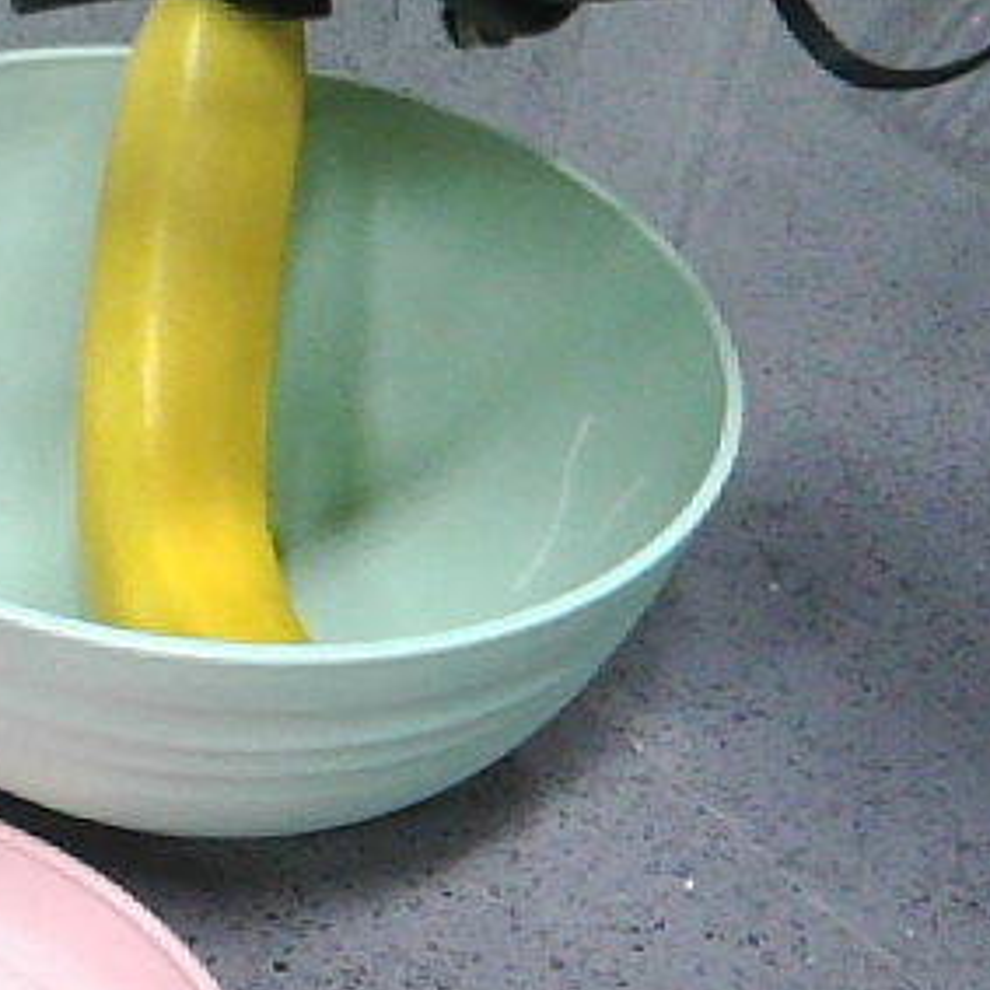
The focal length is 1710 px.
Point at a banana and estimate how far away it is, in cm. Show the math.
Location: (187, 323)
Endpoints: (87, 320), (276, 319)
Apparent size = √((276 - 87)² + (320 - 319)²) = 189 px
Physical size ≈ 3.8 cm
Depth = focal length × physical size / apparent size = 1710 × 3.8 / 189 = 34.4 cm
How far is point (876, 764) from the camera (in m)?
0.40
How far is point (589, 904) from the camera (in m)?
0.36
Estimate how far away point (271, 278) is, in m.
0.35
